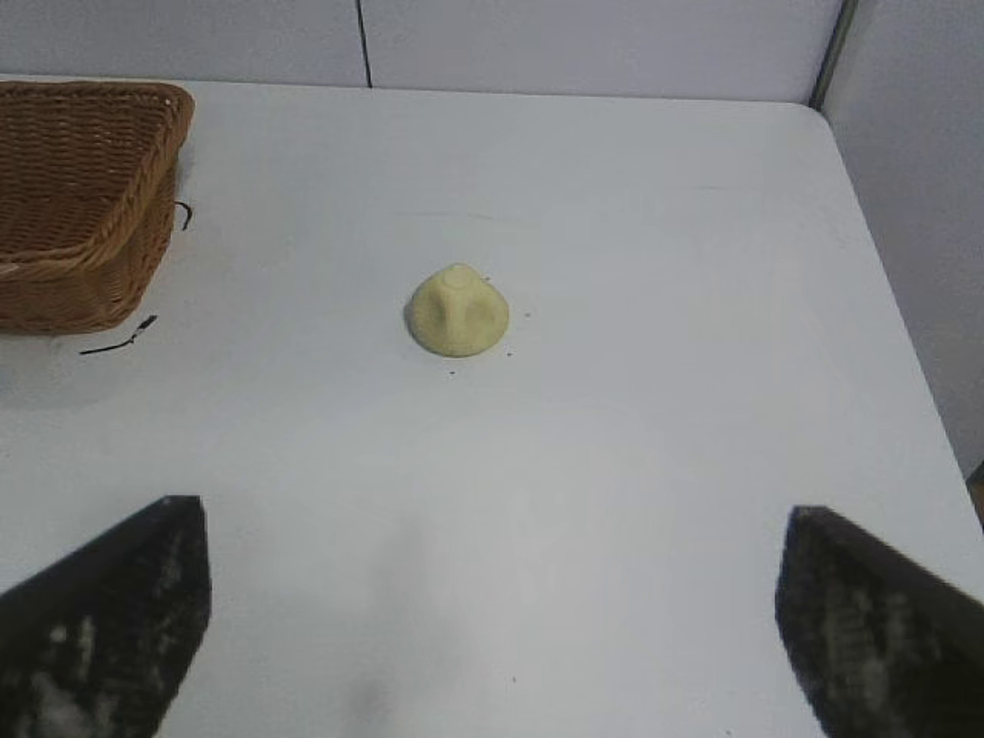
**how wide the pastry is?
A. 11.4 cm
B. 22.7 cm
C. 5.8 cm**
C

